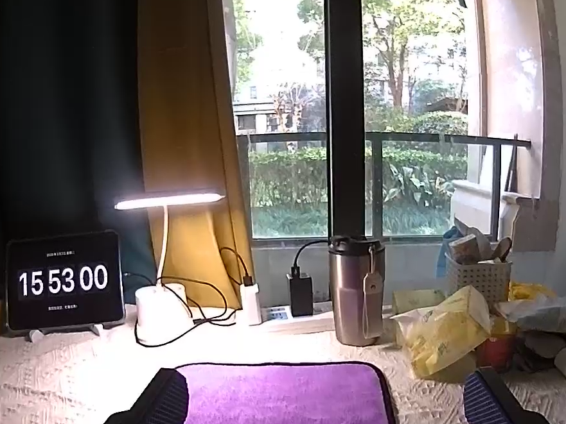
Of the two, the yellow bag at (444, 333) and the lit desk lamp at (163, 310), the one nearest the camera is the yellow bag.
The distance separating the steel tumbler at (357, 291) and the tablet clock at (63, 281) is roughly 541 millimeters.
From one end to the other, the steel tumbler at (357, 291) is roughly 170 millimeters.
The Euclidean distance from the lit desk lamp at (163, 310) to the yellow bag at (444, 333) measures 460 millimeters.
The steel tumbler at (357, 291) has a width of 79 millimeters.
